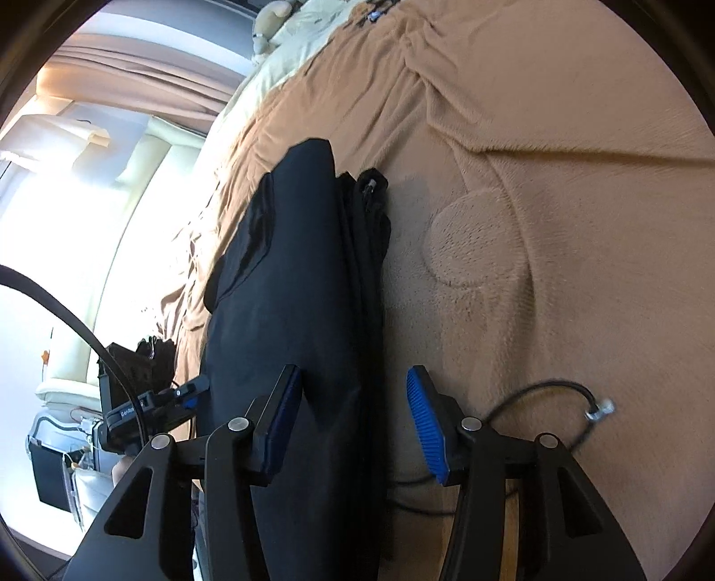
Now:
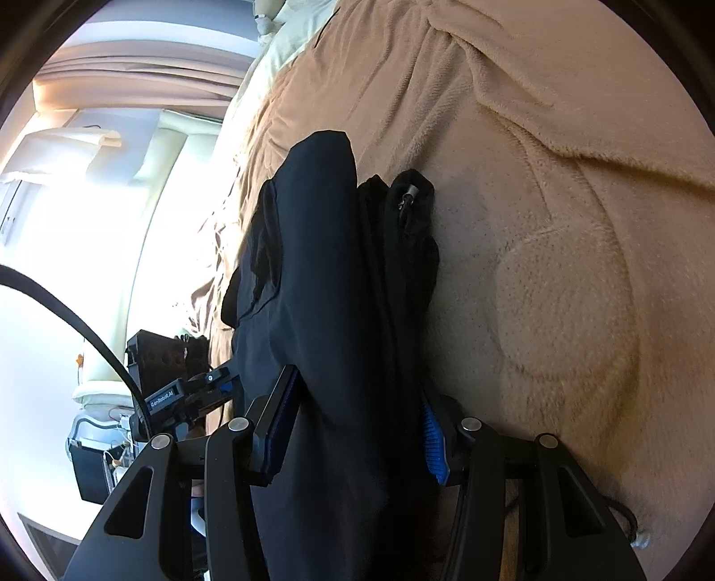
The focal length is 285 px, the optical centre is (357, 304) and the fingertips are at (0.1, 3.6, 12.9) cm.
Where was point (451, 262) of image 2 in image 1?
[400, 231]
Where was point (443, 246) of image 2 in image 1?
[395, 221]
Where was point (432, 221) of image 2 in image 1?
[387, 205]
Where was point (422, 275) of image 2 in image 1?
[379, 239]
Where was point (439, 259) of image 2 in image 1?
[391, 230]
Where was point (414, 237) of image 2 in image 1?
[373, 212]
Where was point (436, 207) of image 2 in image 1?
[390, 197]
